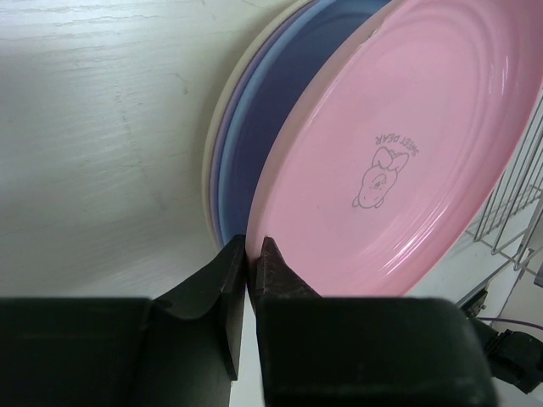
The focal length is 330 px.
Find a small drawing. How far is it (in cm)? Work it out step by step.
Position in the image: (379, 178)
Opposite edges: (364, 208), (394, 152)
Size in the image = √((394 - 364)² + (208 - 152)²) = 64 px
Actual size ≈ 3.4 cm
Distance = focal length · actual size / size in the image = 330 · 3.4 / 64 = 17.5 cm
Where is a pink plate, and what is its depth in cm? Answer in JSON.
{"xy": [394, 146], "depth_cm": 17.0}
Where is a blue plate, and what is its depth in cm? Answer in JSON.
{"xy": [280, 80], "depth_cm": 17.2}
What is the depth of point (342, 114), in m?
0.138
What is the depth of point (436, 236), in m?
0.230
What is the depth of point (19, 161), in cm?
13.4
